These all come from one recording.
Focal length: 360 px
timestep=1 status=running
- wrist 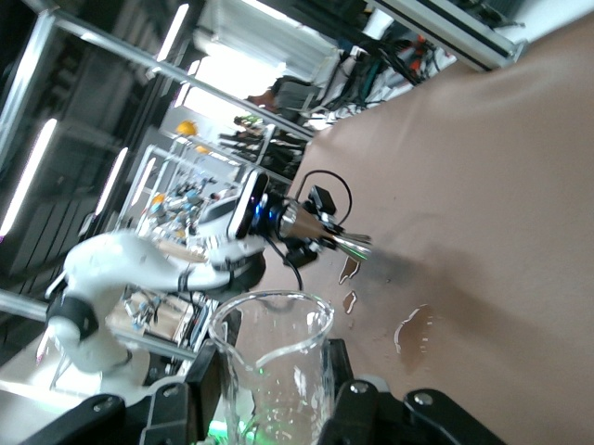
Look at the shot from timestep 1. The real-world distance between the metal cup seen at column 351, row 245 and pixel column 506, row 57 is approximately 14.0 inches.
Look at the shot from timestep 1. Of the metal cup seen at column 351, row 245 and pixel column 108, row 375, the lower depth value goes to the metal cup seen at column 351, row 245.
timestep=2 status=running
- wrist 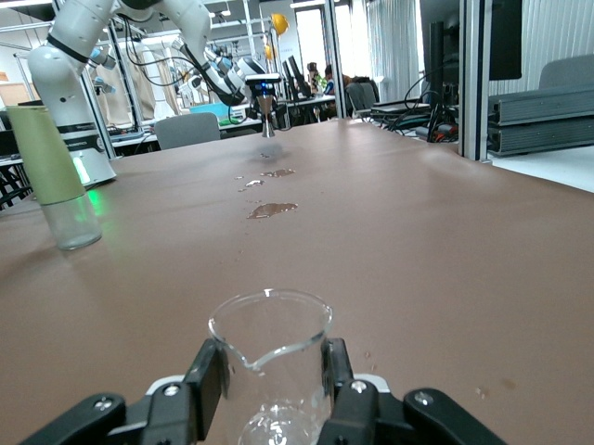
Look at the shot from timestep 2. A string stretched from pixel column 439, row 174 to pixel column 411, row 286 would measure 15.4 inches.
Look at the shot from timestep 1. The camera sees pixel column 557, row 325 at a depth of 12.3 inches.
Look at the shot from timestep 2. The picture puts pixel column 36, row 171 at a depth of 21.8 inches.
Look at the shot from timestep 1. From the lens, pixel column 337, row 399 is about 4.4 inches away.
